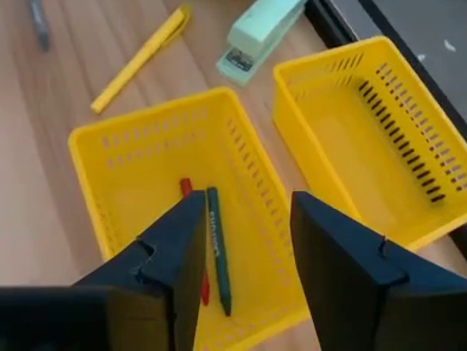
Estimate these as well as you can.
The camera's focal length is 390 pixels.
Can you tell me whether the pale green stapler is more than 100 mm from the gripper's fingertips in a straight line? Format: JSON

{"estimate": true}

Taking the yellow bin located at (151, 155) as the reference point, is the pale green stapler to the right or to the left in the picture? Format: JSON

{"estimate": "right"}

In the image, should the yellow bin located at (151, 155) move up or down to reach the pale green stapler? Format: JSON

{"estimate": "up"}

